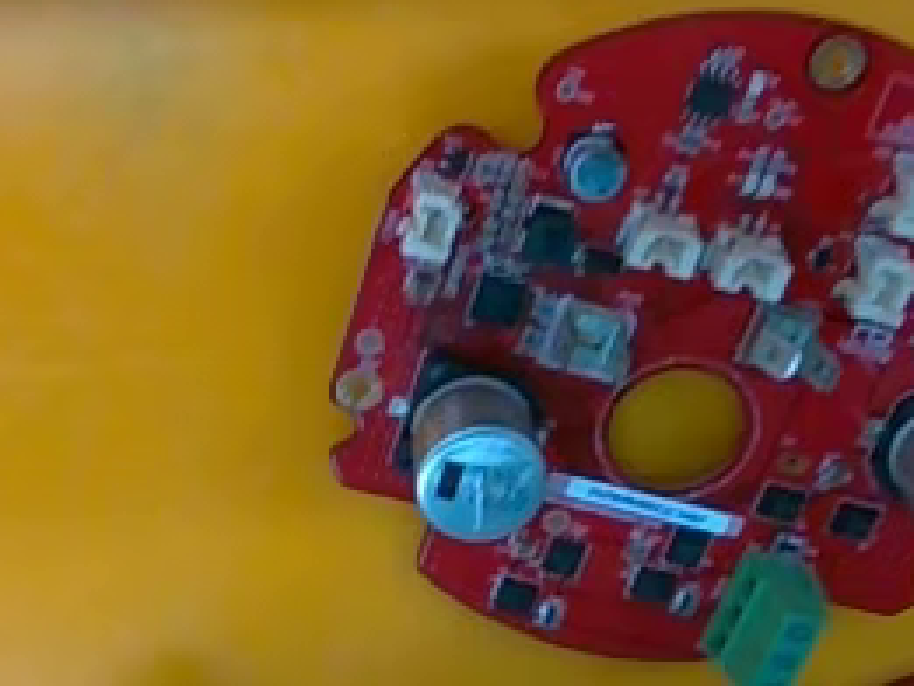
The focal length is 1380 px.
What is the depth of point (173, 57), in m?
0.171
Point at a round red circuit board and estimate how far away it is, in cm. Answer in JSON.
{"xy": [733, 145], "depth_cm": 16.3}
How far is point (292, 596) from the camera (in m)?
0.196
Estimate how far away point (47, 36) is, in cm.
17.0
